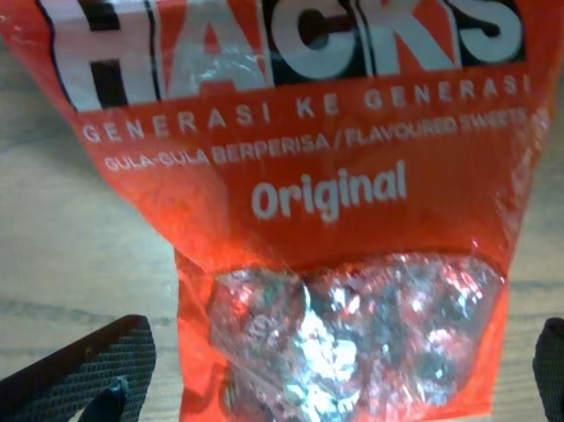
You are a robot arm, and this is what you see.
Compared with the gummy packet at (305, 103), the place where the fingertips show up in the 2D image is lower.
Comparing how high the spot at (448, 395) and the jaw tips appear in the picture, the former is lower.
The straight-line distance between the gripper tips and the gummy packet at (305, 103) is 5.4 cm.
